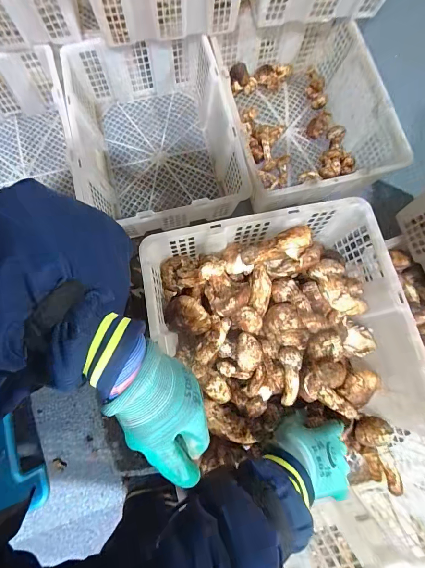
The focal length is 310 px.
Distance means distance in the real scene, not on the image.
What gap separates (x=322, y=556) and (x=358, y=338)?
29.4 cm

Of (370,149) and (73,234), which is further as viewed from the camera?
(370,149)

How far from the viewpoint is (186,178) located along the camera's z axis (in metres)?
0.802

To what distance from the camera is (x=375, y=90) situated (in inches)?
27.68

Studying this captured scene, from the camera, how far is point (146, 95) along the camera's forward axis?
83.4 centimetres

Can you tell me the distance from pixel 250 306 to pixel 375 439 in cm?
27.4

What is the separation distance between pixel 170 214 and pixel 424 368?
49.9 cm

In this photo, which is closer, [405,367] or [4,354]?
[4,354]

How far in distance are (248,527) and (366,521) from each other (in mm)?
247

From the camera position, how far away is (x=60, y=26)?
625 millimetres

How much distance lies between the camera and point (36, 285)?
0.235 meters

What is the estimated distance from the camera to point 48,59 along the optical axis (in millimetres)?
689

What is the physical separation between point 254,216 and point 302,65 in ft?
2.259

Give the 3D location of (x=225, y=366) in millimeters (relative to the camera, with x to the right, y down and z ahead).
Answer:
(20, 131, 499)

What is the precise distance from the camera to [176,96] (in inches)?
33.01

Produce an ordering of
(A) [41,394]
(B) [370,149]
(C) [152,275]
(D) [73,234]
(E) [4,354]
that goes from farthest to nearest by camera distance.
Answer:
(B) [370,149]
(A) [41,394]
(C) [152,275]
(D) [73,234]
(E) [4,354]

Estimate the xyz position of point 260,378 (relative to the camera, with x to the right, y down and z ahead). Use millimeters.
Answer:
(72, 142, 473)

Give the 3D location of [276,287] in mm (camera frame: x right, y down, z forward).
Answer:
(101, 5, 493)

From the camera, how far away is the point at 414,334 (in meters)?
0.440

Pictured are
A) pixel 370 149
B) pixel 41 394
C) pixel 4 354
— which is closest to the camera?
pixel 4 354

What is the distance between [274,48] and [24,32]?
23.70 inches

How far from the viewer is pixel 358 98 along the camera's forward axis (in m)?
0.754
